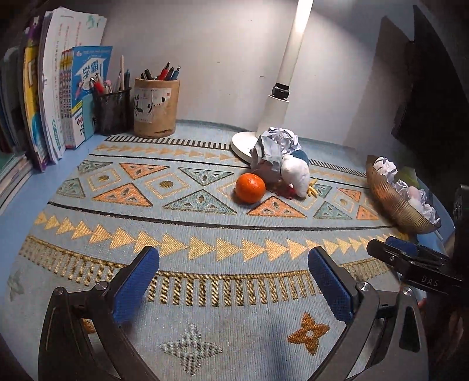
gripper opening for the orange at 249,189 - 4 cm.
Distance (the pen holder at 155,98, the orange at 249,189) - 25 cm.
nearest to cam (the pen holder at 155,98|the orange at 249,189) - The orange.
